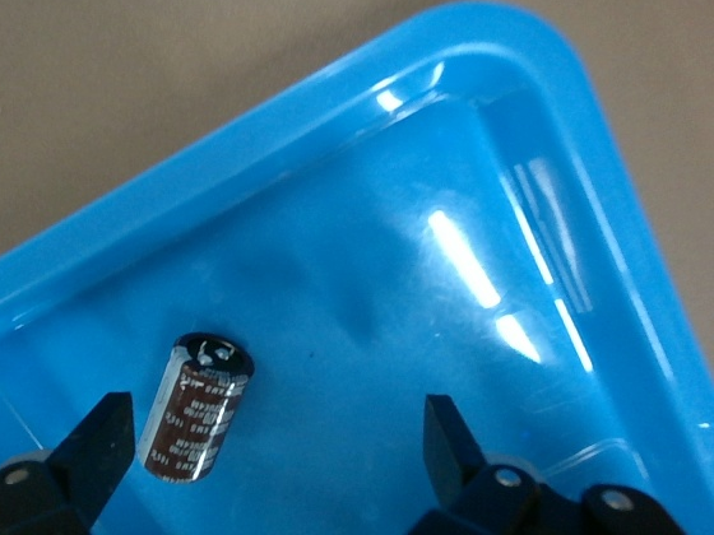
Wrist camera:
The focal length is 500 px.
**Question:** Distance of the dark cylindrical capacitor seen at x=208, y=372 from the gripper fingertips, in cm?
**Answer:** about 2.9 centimeters

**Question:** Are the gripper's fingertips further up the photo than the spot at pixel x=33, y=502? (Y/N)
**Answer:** Y

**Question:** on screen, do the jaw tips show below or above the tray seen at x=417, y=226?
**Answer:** below

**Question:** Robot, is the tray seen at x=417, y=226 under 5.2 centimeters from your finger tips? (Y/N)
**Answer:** N

